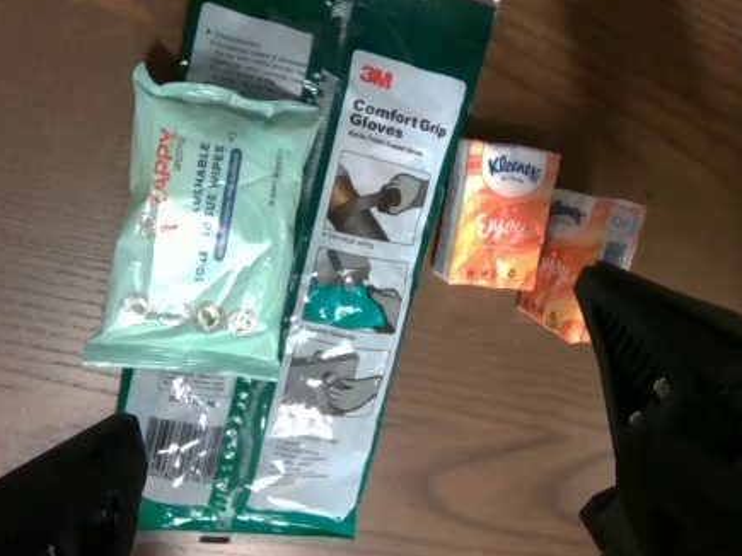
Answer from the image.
<question>is the long dark green glove pack seen at column 336, row 29 too far away for the fingertips if they can only reach 20 in?</question>
<answer>no</answer>
<question>Is the gripper located right or left of the light green wipes pack seen at column 220, row 145 in the camera view?</question>
<answer>right</answer>
<question>Which vertical direction, in this photo, should the gripper move to put distance between itself and the light green wipes pack seen at column 220, row 145?</question>
<answer>down</answer>
<question>Would the fingertips overshoot the light green wipes pack seen at column 220, row 145 if the gripper advanced 3 in?</question>
<answer>no</answer>
